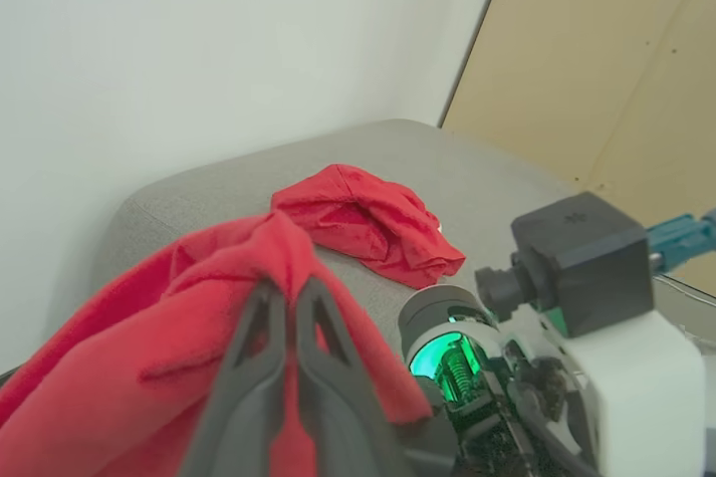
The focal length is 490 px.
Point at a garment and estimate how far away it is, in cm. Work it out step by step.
Pixel: (360, 213)
Opposite edges: (296, 183), (461, 264)
Size in the image = √((461 − 296)² + (264 − 183)²) = 184 px
Actual size ≈ 20.1 cm
Depth = focal length × actual size ÷ size in the image = 490 × 20.1 ÷ 184 = 53.5 cm
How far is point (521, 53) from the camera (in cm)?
153.9
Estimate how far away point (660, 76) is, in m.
1.384
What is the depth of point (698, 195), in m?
1.421
